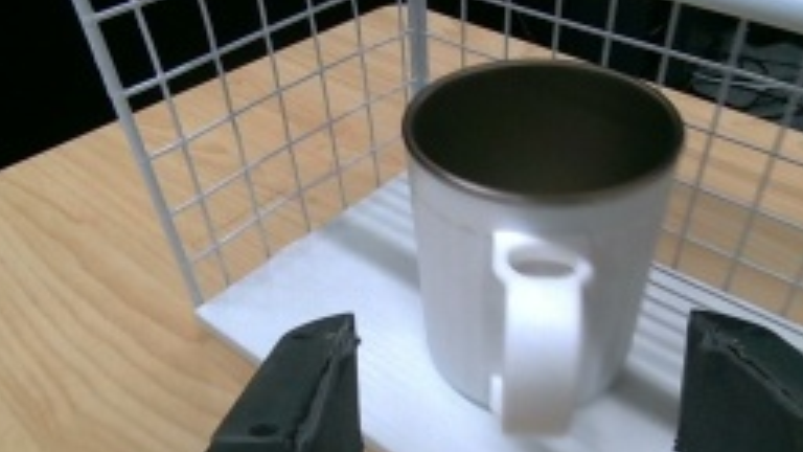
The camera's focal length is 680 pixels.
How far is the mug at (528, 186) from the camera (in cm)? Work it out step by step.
Physical size: about 12.8 cm
Endpoints: (473, 400), (562, 60)
Apparent size = sqrt((562 - 473)^2 + (400 - 60)^2) = 351 px
Depth = focal length * physical size / apparent size = 680 * 12.8 / 351 = 24.8 cm
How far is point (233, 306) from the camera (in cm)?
30.1
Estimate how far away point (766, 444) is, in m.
0.079
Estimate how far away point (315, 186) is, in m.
0.391
